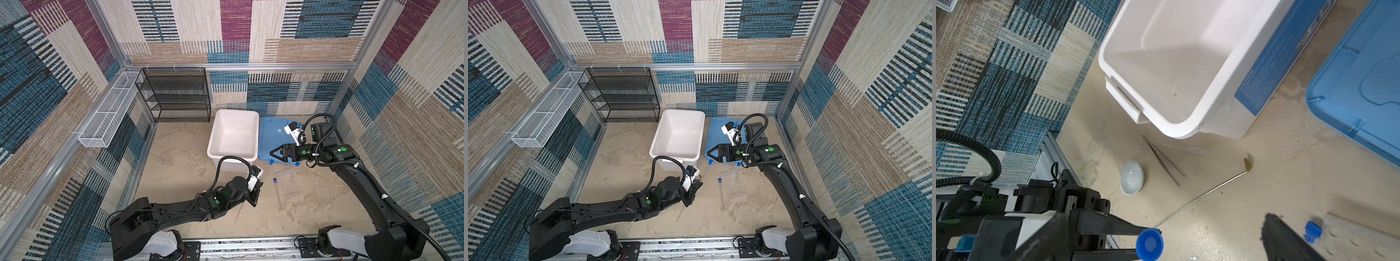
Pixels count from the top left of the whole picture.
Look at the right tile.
The distance separating the spoon-tipped rod at [1203, 196] from the fingertips is 28.2 centimeters.
